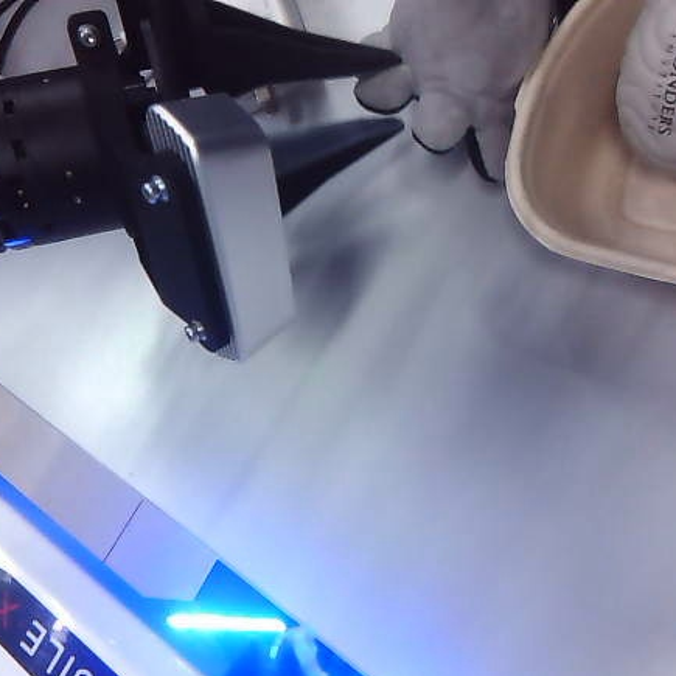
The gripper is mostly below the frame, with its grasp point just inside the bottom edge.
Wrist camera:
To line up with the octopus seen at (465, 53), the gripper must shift right.
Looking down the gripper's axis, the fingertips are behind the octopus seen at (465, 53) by 21 centimeters.
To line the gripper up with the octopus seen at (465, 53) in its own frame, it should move 5 centimeters right and 5 centimeters up.
